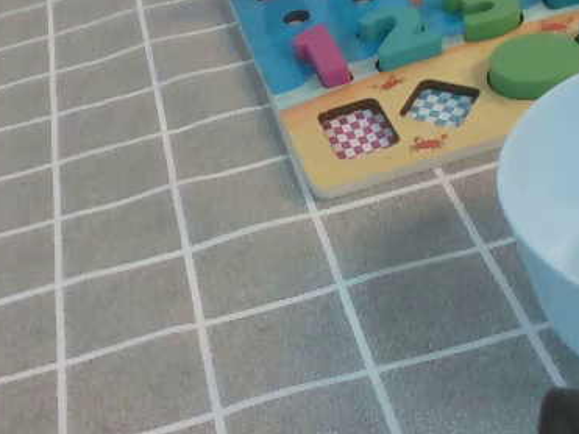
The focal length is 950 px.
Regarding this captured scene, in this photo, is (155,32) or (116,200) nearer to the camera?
(116,200)

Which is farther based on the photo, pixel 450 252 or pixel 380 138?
pixel 380 138

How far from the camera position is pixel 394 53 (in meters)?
0.396

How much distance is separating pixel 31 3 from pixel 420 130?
268 millimetres

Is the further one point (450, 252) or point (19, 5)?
point (19, 5)

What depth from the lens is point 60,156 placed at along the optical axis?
0.408 metres

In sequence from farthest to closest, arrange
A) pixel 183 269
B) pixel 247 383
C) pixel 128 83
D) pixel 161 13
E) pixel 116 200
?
pixel 161 13 → pixel 128 83 → pixel 116 200 → pixel 183 269 → pixel 247 383

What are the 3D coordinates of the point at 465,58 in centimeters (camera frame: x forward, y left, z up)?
(39.5, -7.2, 6.5)

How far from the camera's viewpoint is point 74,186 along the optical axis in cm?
38.9

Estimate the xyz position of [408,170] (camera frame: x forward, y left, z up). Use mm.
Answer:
(352, -44, 17)

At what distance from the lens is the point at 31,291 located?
34.3cm

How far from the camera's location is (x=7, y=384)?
1.016 ft

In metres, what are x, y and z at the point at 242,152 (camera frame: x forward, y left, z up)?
(0.385, 0.019, 0.026)

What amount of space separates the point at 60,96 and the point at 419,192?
19.2cm

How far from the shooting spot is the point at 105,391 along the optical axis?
299 mm

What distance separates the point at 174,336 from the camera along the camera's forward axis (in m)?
0.312

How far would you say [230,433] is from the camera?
0.910 feet

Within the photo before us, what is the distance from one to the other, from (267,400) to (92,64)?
24.0 cm

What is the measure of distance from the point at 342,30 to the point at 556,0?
9.1cm

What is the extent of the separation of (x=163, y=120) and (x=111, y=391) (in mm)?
151

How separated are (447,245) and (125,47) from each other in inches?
8.74

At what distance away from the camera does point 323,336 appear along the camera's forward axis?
30.0 centimetres

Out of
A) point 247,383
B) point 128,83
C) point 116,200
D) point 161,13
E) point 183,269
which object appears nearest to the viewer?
point 247,383
